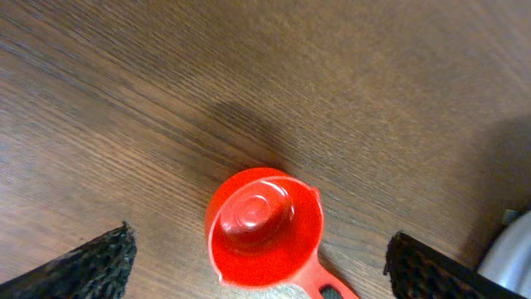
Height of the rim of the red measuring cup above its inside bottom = 1.0 inches
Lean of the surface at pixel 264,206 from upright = 77 deg
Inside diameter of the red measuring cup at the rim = 2.1 inches
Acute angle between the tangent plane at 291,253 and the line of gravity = 31 deg
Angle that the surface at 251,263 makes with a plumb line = 23 deg
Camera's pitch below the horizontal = 75 deg
